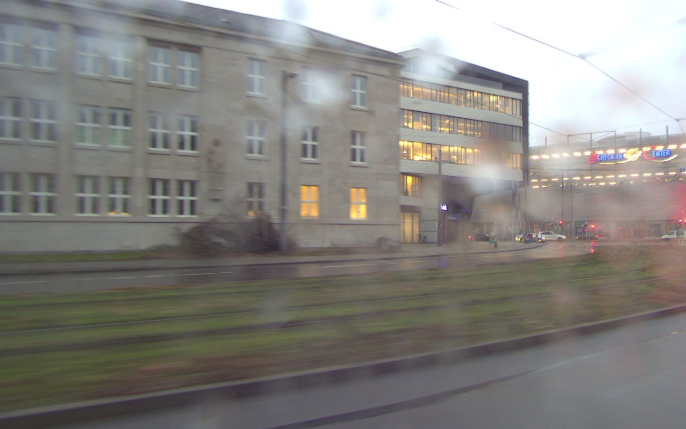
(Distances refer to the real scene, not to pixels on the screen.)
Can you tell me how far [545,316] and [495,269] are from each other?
8350mm

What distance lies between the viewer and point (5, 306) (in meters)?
7.83

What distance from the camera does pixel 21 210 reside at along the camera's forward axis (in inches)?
942

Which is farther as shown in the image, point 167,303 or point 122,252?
point 122,252

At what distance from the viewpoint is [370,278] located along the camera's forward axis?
12.2m

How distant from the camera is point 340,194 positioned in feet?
96.9

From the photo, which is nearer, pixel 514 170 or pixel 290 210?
pixel 290 210

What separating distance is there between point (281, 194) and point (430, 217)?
38011 mm

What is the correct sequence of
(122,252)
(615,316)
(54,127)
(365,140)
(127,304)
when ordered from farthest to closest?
(365,140) → (54,127) → (122,252) → (127,304) → (615,316)

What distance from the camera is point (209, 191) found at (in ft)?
86.9

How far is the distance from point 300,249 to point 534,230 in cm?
4646

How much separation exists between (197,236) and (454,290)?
1548 centimetres

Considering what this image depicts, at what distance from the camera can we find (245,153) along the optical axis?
27.5 meters

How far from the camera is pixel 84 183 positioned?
29952mm

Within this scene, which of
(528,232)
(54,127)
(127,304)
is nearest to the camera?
(127,304)

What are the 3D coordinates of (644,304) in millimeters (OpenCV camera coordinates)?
(5460, 1564, 7898)

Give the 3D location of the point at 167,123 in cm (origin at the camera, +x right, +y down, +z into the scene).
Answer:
(-954, -476, 2648)

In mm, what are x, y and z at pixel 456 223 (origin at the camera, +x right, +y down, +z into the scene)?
(15979, 1174, 64031)

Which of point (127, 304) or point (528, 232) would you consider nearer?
point (127, 304)

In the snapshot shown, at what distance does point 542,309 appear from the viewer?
7.33m

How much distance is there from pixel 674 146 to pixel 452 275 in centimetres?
2885

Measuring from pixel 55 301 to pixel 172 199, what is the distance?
1876 centimetres

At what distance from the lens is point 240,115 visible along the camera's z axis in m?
27.5
